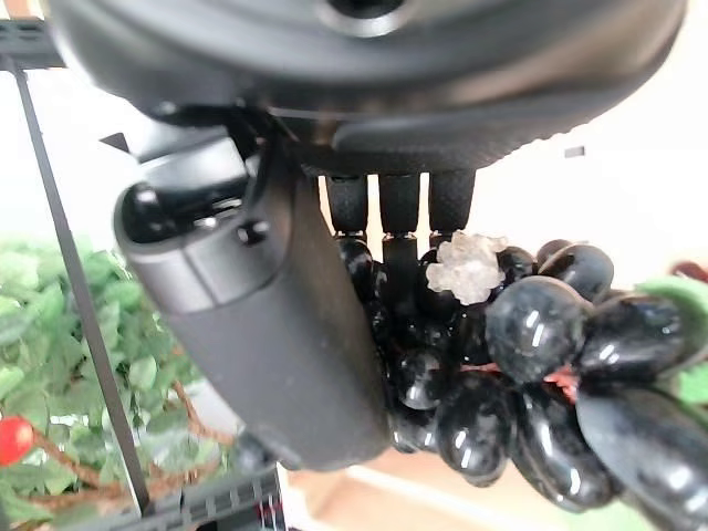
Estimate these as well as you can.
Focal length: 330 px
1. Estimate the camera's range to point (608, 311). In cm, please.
7.7
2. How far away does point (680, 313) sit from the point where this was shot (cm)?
6.9
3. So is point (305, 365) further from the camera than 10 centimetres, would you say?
no
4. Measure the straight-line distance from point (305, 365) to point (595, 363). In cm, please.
6.5
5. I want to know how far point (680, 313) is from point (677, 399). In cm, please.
1.8
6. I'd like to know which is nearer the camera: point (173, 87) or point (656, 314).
point (173, 87)
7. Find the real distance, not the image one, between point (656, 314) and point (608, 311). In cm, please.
0.8
